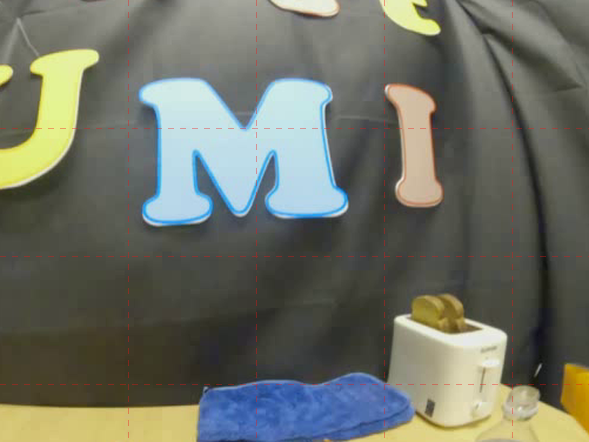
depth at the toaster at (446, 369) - 50.4 cm
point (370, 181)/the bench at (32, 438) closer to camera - the bench at (32, 438)
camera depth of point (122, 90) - 63.2 cm
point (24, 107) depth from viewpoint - 55.1 cm
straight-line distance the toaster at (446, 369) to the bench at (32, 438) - 68.2 cm
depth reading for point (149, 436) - 46.6 cm
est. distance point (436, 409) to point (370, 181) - 48.6 cm
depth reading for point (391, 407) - 52.8 cm
